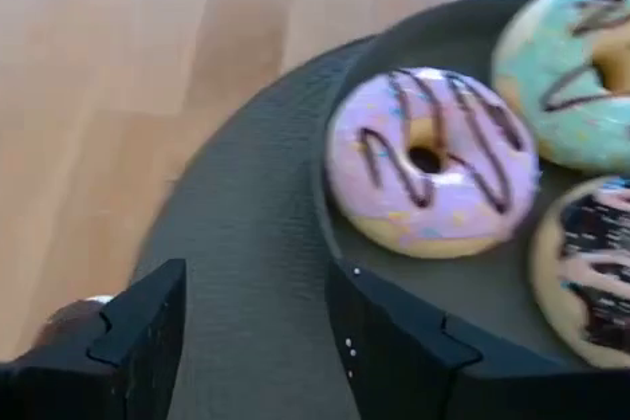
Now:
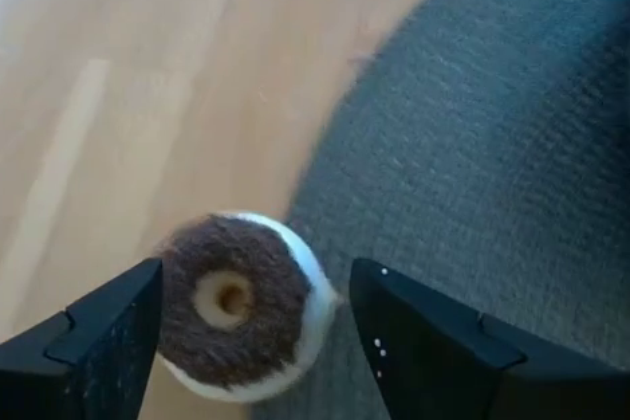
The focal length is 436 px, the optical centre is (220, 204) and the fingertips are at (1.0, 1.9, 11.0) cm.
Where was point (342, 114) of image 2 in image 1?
[162, 218]
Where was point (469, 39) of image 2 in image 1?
[240, 162]
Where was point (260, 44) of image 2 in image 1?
[106, 174]
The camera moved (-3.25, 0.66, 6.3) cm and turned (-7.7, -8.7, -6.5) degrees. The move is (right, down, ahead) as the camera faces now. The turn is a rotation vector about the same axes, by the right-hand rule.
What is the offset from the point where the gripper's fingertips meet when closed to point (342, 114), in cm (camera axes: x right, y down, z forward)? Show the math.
Match in image 1: (162, 218)
Lens distortion: small
Corrected for the turn = (162, 218) rotated by (7.7, 8.7, 6.5) degrees = (230, 156)
Shift in x = 230 − 342 = -112 px
Pixels from centre = 230 − 220 = 10 px
Depth = (focal length × move right − pixels from centre × move ahead) ÷ shift = (436 × (-3.25) − 10 × 6.3) ÷ (-112) = (-1417 − 63) ÷ (-112) = -1480 ÷ (-112) = 13.2 cm
Right of the camera = (x − centre x) × depth ÷ focal length = (342 − 220) × 13.2 ÷ 436 = 3.7 cm
Down from the camera = (y − centre y) × depth ÷ focal length = (114 − 204) × 13.2 ÷ 436 = -2.7 cm
From the fingertips = (right, down, depth) − fingertips = (3.7, -2.7, 13.2) − (1.0, 1.9, 11.0) = (2.7, -4.6, 2.2) cm
Is that point where the fingertips would close? no
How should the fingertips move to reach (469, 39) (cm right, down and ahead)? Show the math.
Match in image 1: (240, 162)
Lens distortion: small
Corrected for the turn = (240, 162) rotated by (7.7, 8.7, 6.5) degrees = (317, 107)
Shift in x = 317 − 469 = -152 px
Pixels from centre = 317 − 220 = 97 px
Depth = (focal length × move right − pixels from centre × move ahead) ÷ shift = (436 × (-3.25) − 97 × 6.3) ÷ (-152) = (-1417 − 611.1) ÷ (-152) = -2028.1 ÷ (-152) = 13.3 cm
Right of the camera = (x − centre x) × depth ÷ focal length = (469 − 220) × 13.3 ÷ 436 = 7.6 cm
Down from the camera = (y − centre y) × depth ÷ focal length = (39 − 204) × 13.3 ÷ 436 = -5.0 cm
From the fingertips = (right, down, depth) − fingertips = (7.6, -5.0, 13.3) − (1.0, 1.9, 11.0) = (6.6, -6.9, 2.3) cm
Is that point where the fingertips would close? no
